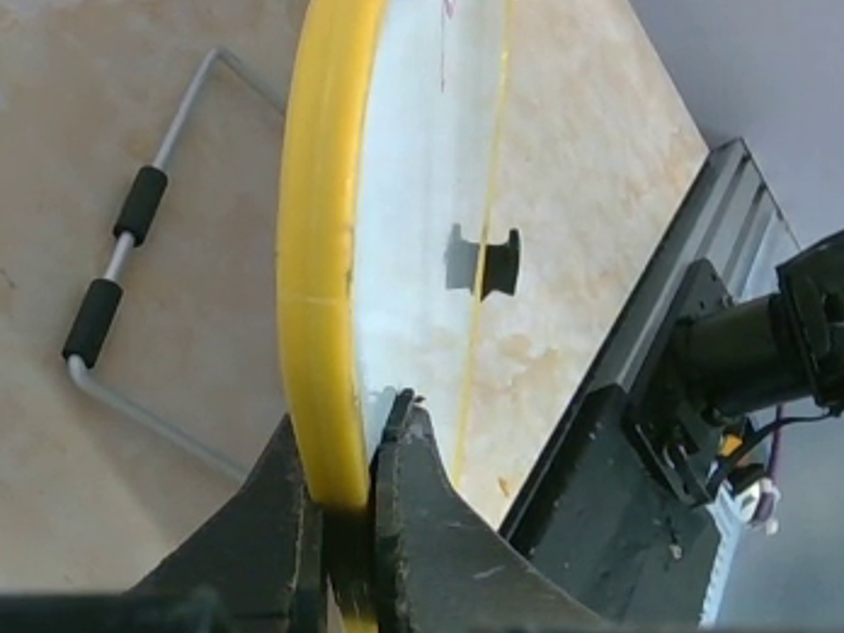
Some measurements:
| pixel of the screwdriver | Can't see any screwdriver. |
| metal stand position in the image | (x=93, y=321) |
